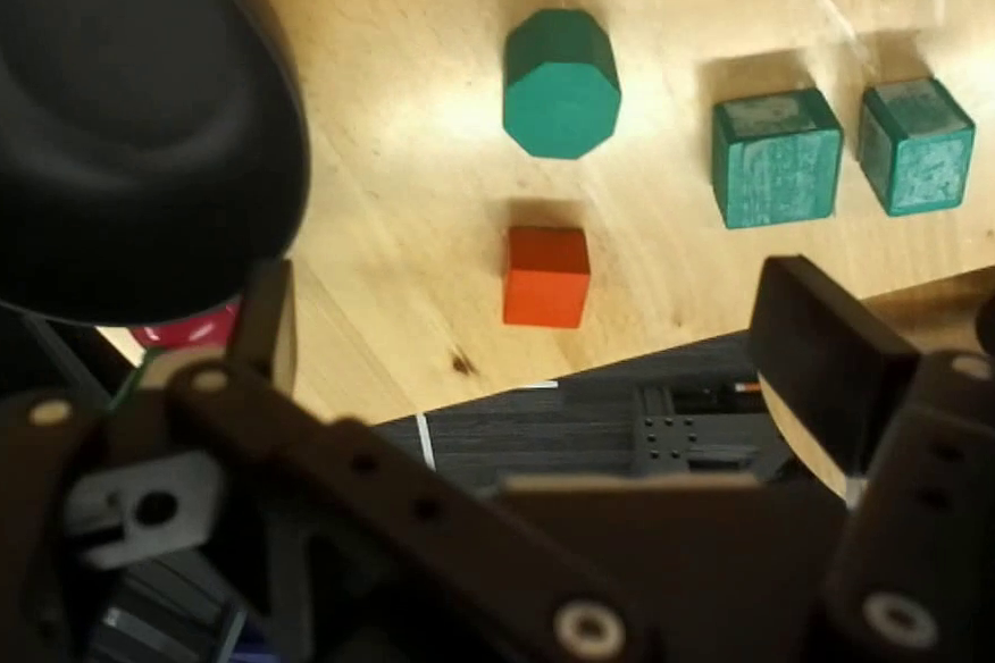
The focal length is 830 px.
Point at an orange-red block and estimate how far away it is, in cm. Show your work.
Location: (549, 263)
Edge pixels: (544, 326), (549, 228)
Span in pixels = sqrt((549 - 544)**2 + (326 - 228)**2) = 98 px
Actual span ~ 4.4 cm
Distance = focal length * actual span / span in pixels = 830 * 4.4 / 98 = 37.3 cm
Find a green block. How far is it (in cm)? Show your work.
Location: (776, 131)
Edge pixels: (769, 95), (785, 221)
Span in pixels = sqrt((785 - 769)**2 + (221 - 95)**2) = 127 px
Actual span ~ 5.0 cm
Distance = focal length * actual span / span in pixels = 830 * 5.0 / 127 = 32.7 cm
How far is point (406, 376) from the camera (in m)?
0.43
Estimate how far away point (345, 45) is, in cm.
32.3
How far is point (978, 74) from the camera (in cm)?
30.5
